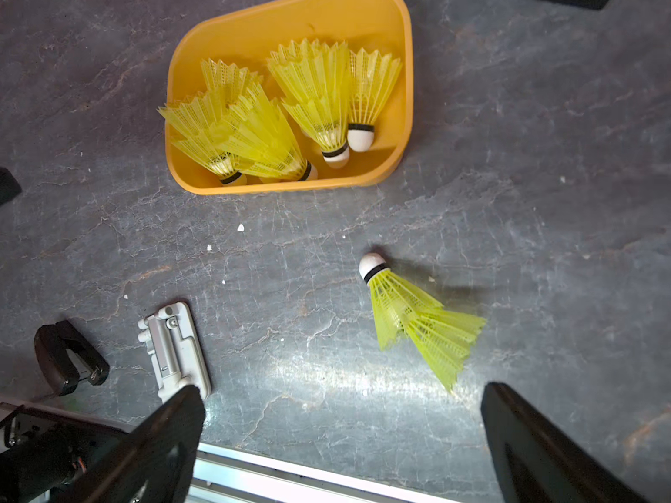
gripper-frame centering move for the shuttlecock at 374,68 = Right by 26 mm, up by 95 mm.
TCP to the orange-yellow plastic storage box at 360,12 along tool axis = 265 mm.
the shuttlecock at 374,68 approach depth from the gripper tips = 225 mm.
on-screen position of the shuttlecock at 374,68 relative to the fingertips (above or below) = Above.
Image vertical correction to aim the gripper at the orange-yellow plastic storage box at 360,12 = Up.
